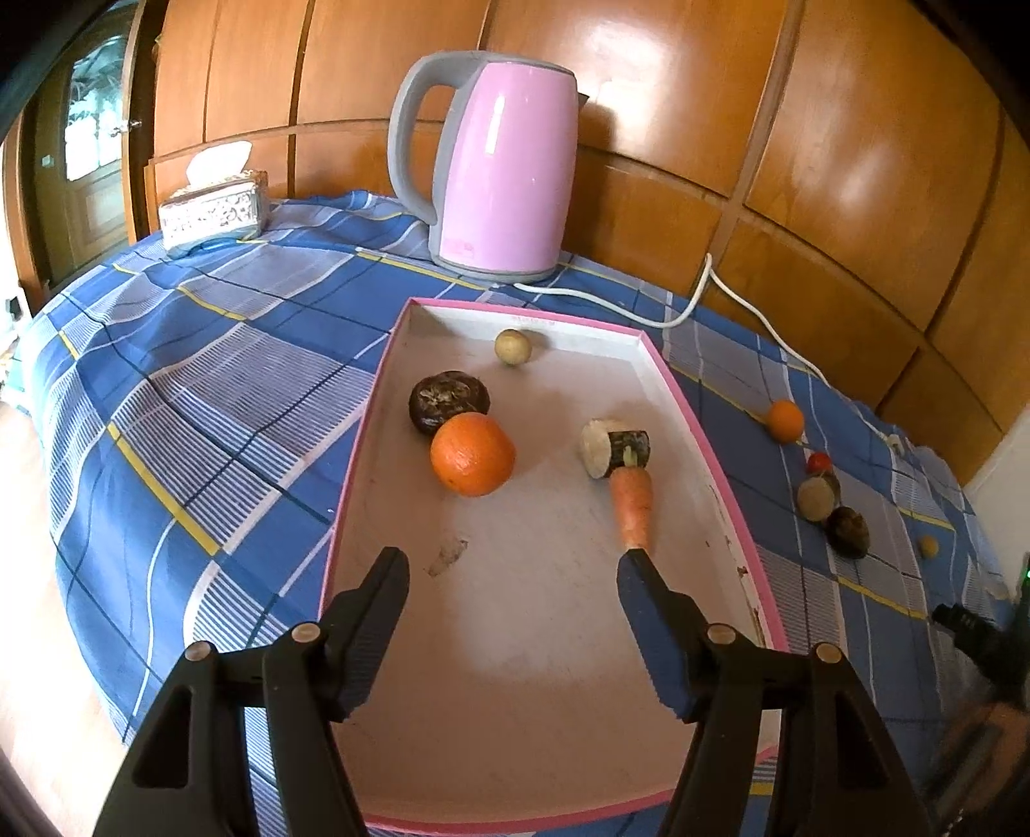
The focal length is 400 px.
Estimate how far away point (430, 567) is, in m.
0.165
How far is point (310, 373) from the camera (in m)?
0.244
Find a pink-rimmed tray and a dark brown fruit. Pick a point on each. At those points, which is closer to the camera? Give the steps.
Pink-rimmed tray: at (513, 710), depth: about 12.8 cm
Dark brown fruit: at (441, 396), depth: about 20.8 cm
Depths: 12.8 < 20.8
Answer: pink-rimmed tray
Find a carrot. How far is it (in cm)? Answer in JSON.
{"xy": [631, 487], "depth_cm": 18.5}
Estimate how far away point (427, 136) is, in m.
0.459
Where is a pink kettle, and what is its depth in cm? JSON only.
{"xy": [495, 213], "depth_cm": 32.8}
